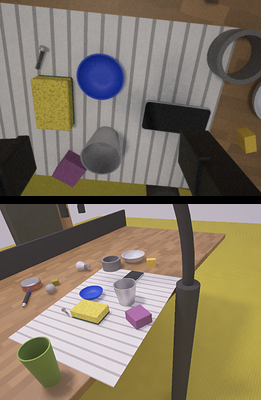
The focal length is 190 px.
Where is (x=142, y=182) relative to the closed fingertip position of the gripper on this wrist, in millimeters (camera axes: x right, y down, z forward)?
(45, 192, 382)

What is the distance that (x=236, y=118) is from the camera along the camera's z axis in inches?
16.25

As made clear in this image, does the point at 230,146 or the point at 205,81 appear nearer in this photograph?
the point at 205,81

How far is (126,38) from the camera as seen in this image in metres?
0.36

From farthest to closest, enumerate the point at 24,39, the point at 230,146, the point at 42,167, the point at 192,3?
the point at 42,167, the point at 230,146, the point at 24,39, the point at 192,3

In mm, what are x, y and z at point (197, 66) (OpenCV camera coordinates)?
(135, -63, 373)

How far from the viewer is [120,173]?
1.557 ft

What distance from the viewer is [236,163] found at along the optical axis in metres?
0.46

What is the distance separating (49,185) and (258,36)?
5.764 feet

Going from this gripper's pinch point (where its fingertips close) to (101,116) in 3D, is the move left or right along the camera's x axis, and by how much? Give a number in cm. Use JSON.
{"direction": "left", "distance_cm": 5.2}

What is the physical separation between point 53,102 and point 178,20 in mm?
287

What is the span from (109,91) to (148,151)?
17.8 centimetres

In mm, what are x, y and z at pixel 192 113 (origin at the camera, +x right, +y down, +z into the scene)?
(135, 33, 401)

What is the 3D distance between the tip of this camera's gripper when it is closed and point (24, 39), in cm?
35.3

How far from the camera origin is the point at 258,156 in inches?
17.63

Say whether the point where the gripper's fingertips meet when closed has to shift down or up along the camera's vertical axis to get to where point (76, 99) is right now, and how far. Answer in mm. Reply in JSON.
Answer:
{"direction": "up", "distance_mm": 24}

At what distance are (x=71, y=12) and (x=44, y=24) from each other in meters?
0.06

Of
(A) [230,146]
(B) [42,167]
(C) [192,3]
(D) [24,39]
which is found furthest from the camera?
(B) [42,167]

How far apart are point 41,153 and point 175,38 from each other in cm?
40.7

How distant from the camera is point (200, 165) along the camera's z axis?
7.7 cm

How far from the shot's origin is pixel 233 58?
36.6 centimetres

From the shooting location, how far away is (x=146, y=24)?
34.7cm

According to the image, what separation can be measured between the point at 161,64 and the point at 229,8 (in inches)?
6.07

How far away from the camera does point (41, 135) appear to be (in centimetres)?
43.8

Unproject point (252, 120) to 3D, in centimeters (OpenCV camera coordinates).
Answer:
(27.2, 5.1, 41.5)

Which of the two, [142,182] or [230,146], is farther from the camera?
[142,182]
